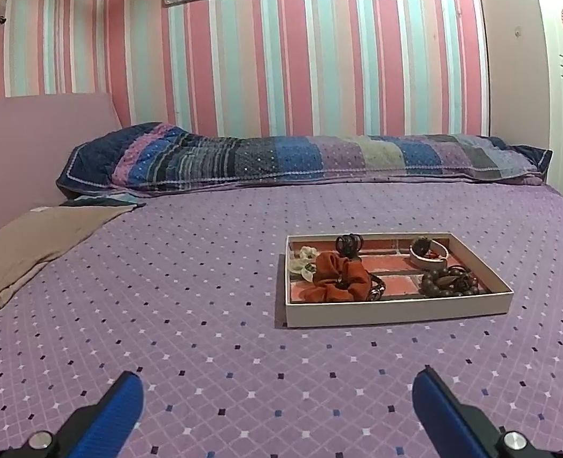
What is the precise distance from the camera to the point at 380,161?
1.23m

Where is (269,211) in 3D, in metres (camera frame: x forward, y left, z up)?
(0.910, 0.033, 0.048)

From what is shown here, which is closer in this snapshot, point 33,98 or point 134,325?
point 134,325

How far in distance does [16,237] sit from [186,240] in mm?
536

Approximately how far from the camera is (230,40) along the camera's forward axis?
165.5 cm

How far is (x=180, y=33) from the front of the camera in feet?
5.36

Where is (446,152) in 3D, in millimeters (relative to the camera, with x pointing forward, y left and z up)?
(1258, -700, 345)

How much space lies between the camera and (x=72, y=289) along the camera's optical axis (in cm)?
53.3

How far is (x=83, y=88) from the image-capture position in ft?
5.11

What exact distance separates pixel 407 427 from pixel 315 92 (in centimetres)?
178.3

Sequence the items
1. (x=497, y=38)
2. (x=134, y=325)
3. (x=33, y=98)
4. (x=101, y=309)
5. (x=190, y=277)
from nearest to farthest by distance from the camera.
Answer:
1. (x=134, y=325)
2. (x=101, y=309)
3. (x=190, y=277)
4. (x=33, y=98)
5. (x=497, y=38)

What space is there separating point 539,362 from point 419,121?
1.76 meters

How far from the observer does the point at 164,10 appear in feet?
5.17

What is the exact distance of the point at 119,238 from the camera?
0.77 metres

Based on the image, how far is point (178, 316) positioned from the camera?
44.0 cm

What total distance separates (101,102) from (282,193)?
52.35 inches

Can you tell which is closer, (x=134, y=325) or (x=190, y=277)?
(x=134, y=325)

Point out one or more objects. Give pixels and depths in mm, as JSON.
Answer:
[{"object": "shallow white tray", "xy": [398, 309], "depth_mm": 393}, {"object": "purple diamond-patterned bedspread", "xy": [221, 256], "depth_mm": 649}, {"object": "rust-orange scrunchie", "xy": [339, 276], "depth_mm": 452}]
